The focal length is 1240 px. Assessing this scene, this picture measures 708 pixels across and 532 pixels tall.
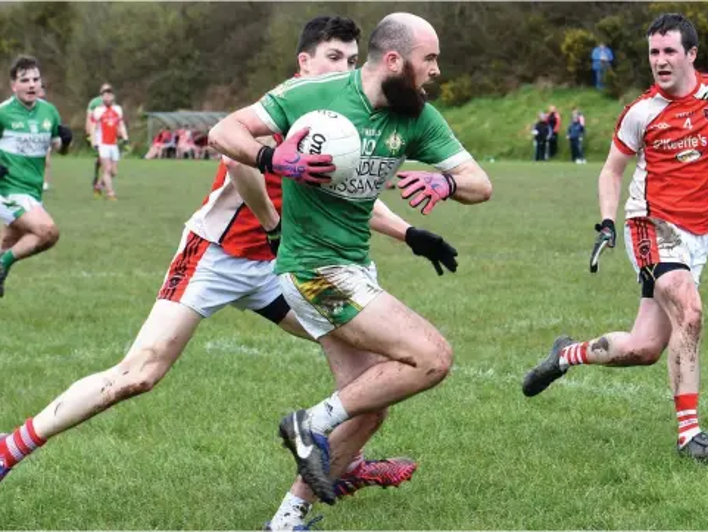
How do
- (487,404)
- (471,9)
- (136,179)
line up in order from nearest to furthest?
(487,404) < (136,179) < (471,9)

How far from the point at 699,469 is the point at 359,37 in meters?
2.61

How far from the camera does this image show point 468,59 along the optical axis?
59.1 meters

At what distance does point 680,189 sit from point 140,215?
16.4 meters

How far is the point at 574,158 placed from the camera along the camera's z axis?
1906 inches

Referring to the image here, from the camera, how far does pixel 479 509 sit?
17.4 feet

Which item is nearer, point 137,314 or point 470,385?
point 470,385

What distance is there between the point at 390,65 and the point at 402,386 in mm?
1258

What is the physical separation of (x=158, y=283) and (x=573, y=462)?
7.98 meters

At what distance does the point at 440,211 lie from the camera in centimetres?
2240

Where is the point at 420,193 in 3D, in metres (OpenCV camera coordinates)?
(0.25, -0.27, 4.67)

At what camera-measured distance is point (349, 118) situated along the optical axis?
15.8 feet

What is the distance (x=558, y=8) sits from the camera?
56.9 metres

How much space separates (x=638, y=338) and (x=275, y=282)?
207 centimetres

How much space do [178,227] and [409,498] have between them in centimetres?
1460

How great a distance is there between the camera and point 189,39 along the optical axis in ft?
241

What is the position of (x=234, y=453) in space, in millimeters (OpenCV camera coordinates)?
(-607, 953, 6349)

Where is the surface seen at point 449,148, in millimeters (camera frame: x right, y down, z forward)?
(390, -480, 5034)

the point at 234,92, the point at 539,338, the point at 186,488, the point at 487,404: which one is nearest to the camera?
the point at 186,488

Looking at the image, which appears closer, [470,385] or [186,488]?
[186,488]

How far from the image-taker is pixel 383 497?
560 centimetres

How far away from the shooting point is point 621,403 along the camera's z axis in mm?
7238

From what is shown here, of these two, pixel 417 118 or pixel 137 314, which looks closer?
pixel 417 118
